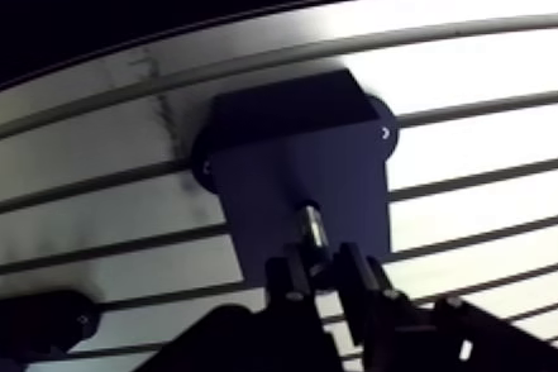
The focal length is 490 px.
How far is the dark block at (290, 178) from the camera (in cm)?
21.0
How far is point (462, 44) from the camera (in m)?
0.237
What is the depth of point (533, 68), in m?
0.241
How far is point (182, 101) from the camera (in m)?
0.260
